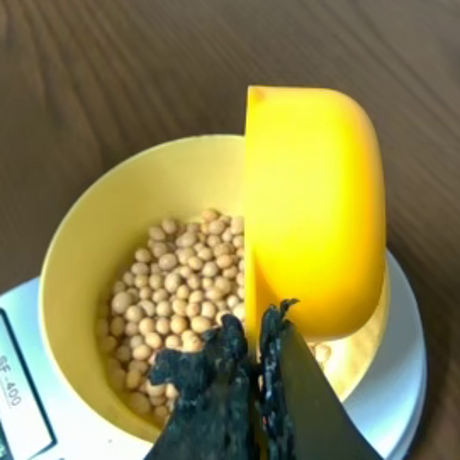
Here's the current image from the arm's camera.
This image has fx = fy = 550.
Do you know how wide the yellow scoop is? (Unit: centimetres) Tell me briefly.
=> Maybe 3.0 cm.
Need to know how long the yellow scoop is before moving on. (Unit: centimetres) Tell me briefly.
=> Estimated 5.6 cm.
